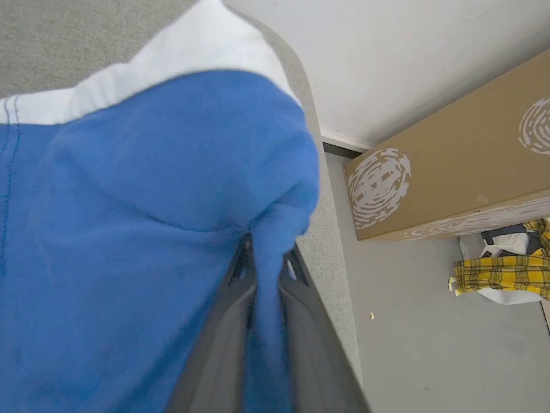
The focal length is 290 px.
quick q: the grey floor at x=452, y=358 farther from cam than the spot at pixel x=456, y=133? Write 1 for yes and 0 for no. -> 1
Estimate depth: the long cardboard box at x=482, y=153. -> Somewhere near 56.9 cm.
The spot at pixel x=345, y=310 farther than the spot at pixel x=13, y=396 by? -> Looks like 17.4 cm.
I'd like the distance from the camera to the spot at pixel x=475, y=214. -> Somewhere near 59.5 cm.
